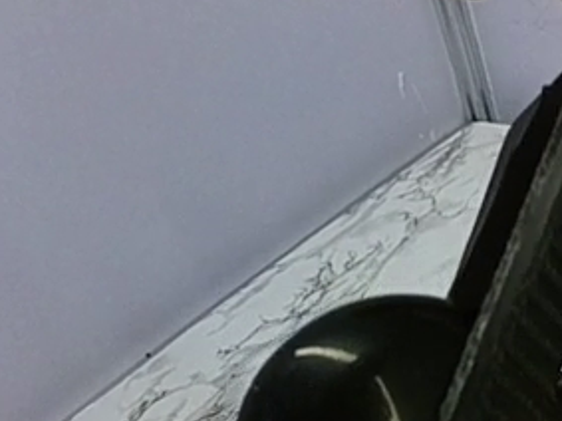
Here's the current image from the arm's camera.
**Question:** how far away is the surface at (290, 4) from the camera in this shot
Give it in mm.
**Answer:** The depth is 730 mm.

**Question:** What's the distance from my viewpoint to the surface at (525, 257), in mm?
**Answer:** Looks like 80 mm.

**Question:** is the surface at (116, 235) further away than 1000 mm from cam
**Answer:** no

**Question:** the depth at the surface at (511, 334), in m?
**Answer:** It's roughly 0.077 m from the lens.

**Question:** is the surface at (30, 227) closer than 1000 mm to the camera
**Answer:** yes

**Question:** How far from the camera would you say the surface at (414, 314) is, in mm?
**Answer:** About 87 mm.

